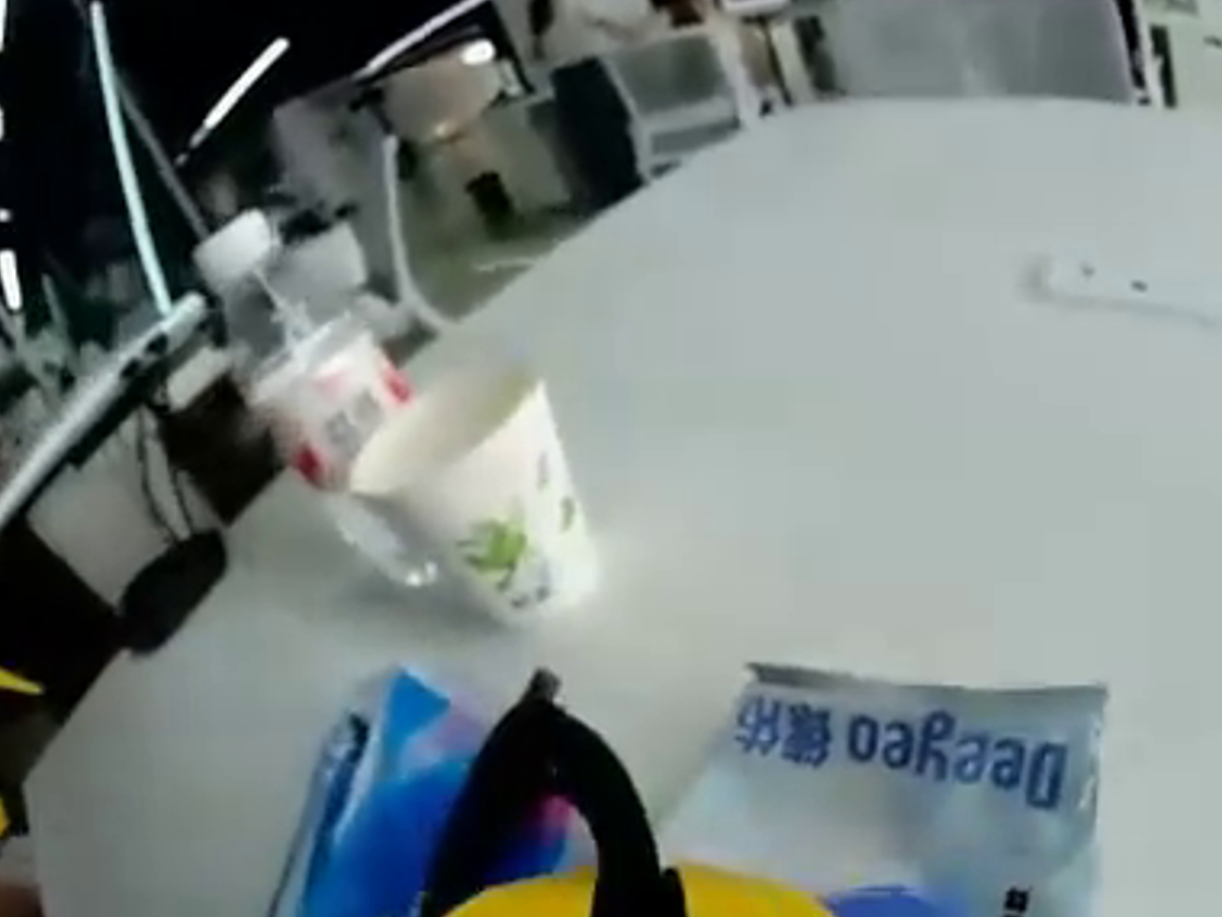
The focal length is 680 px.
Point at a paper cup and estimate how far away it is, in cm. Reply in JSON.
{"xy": [464, 471], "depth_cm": 20.2}
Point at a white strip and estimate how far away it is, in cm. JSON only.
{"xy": [271, 53], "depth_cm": 326.9}
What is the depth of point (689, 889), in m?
0.094
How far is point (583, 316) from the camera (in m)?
0.457
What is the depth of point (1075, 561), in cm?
18.5
